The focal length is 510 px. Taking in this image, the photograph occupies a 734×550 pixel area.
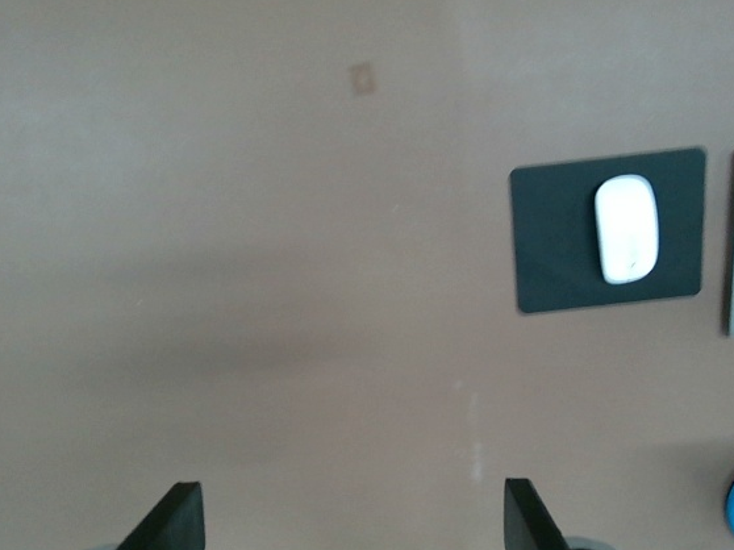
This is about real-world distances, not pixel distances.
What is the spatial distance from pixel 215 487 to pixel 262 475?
64mm

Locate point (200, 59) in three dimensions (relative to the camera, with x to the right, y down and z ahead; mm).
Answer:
(-165, -213, 520)

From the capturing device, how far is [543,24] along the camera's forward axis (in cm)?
49.6

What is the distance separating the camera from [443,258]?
0.56m

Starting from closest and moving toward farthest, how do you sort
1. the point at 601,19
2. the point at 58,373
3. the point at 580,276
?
the point at 601,19
the point at 580,276
the point at 58,373

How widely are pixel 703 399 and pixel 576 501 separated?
19.9 cm

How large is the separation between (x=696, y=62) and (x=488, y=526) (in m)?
0.58

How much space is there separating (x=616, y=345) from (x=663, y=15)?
1.126 ft

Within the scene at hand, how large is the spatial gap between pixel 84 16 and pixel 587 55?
0.49 m

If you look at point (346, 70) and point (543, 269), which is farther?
point (543, 269)

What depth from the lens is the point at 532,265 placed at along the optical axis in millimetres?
554

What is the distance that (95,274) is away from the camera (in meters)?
0.58

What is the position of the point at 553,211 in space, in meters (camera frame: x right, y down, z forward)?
(0.199, -0.068, 0.540)

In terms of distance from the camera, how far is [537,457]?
61.0 cm

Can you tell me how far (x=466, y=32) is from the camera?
19.74 inches

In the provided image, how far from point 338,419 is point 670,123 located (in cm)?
48.6

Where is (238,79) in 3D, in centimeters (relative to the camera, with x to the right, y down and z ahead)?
(-12.8, -19.5, 52.2)

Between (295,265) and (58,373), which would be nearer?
(295,265)

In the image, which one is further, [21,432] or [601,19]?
[21,432]

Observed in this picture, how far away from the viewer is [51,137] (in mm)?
545

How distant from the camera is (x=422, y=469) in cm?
62.0

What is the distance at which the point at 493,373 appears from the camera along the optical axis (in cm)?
58.6

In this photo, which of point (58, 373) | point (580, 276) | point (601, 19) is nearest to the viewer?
point (601, 19)
